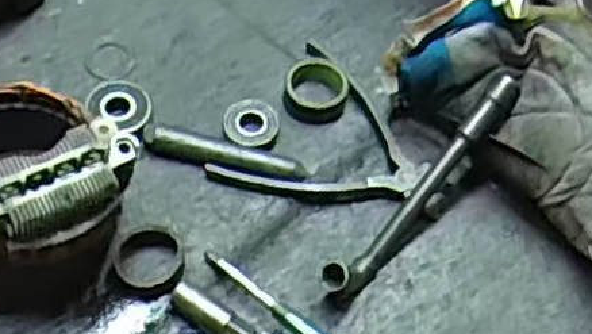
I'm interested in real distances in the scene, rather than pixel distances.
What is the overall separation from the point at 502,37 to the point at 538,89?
0.04 metres

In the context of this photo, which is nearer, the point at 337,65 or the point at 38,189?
the point at 38,189

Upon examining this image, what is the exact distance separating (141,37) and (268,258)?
185 mm

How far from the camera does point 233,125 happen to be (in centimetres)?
56.9

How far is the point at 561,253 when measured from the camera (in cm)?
54.1

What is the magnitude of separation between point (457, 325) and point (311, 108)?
167 mm

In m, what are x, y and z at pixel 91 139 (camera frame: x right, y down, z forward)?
(-0.099, -0.013, 0.440)

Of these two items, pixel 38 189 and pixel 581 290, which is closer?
pixel 38 189

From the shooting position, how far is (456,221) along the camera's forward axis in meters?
0.55

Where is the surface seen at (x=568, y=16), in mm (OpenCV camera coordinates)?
(154, -85, 515)

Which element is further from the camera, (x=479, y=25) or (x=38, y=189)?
(x=479, y=25)

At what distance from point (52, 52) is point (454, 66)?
0.27 meters

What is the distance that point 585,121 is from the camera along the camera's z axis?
1.650ft

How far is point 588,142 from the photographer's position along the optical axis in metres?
0.50

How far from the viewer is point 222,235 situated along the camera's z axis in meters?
0.54

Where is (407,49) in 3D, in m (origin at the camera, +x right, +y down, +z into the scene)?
(0.067, -0.071, 0.547)

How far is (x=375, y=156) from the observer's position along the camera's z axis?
0.58 m

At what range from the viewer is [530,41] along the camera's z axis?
0.53 metres

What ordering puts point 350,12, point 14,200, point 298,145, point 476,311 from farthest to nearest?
point 350,12 > point 298,145 > point 476,311 > point 14,200

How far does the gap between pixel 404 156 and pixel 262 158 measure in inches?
3.86

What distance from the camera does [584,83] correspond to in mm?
511

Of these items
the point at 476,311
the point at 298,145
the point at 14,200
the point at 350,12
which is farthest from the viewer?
the point at 350,12

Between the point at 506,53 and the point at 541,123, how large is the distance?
48mm
